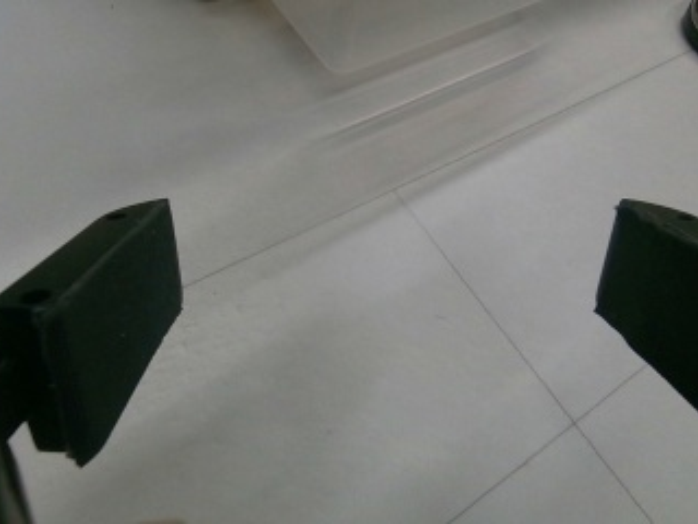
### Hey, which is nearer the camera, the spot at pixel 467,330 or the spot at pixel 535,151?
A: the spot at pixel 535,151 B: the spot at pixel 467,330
B

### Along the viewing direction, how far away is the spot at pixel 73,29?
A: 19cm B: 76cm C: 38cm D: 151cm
A

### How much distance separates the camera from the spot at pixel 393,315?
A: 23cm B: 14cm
B

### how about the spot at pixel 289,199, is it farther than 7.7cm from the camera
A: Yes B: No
A

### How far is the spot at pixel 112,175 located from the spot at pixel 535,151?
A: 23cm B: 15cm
B

